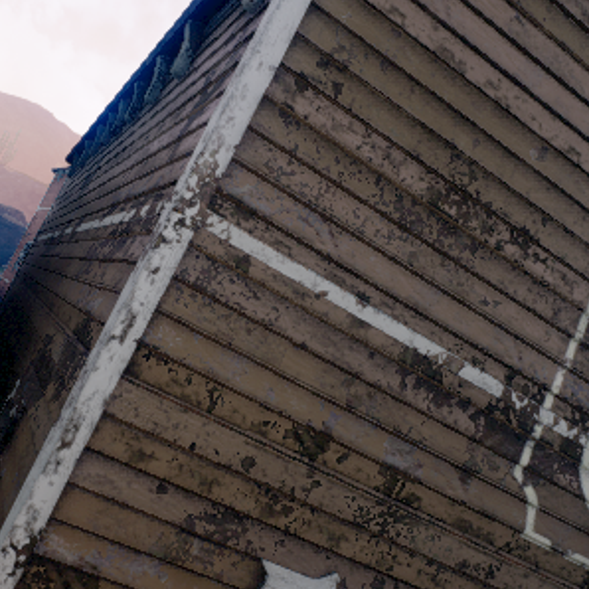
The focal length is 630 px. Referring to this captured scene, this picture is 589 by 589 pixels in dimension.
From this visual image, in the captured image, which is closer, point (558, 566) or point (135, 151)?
point (558, 566)

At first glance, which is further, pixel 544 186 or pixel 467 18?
pixel 544 186

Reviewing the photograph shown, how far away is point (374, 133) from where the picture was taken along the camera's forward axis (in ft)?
13.6

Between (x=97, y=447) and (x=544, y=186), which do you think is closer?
(x=97, y=447)

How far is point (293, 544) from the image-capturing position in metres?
4.05

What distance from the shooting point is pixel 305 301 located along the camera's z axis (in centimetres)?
396

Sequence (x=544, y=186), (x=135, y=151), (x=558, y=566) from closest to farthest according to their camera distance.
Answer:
(x=544, y=186) < (x=558, y=566) < (x=135, y=151)

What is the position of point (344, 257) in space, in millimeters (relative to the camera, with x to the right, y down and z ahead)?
(292, -230, 4081)

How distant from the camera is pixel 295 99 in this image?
3857 mm

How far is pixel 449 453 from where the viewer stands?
14.9ft

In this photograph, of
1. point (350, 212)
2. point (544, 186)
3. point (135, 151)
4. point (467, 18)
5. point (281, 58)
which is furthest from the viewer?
point (135, 151)

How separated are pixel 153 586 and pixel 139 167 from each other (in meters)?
3.50

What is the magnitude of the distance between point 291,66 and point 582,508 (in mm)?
3894

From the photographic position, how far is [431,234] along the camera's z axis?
172 inches

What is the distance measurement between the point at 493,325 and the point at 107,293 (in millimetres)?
2668

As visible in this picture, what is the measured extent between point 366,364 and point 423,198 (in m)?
1.14

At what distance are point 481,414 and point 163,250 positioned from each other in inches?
101

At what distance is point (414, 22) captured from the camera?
165 inches

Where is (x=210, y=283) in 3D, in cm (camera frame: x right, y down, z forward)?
(-51, -6, 368)

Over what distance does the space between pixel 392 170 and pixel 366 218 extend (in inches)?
13.8

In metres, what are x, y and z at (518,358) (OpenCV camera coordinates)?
(1.54, 0.45, 4.77)

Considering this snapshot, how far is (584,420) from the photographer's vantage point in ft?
16.7

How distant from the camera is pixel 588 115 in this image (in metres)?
4.91
